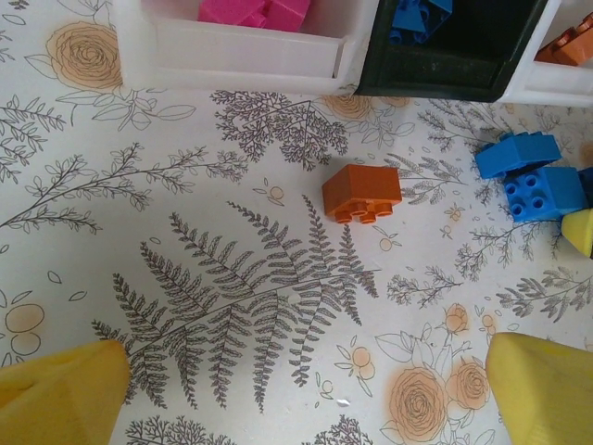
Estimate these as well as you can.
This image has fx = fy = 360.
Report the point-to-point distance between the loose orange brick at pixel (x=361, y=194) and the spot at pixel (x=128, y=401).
Roughly 14.1 cm.

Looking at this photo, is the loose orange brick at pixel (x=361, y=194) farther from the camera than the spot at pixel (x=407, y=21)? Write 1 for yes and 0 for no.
0

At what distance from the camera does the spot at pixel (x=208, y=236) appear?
Roughly 18.0 cm.

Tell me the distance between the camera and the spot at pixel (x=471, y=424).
It's roughly 20.8 cm from the lens.

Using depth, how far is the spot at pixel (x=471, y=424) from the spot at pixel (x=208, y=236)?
About 18.5 cm apart.

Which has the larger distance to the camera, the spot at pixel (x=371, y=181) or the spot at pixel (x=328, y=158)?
The spot at pixel (x=328, y=158), it's more distant.

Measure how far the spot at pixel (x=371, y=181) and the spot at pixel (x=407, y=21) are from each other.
That's roughly 11.7 cm.

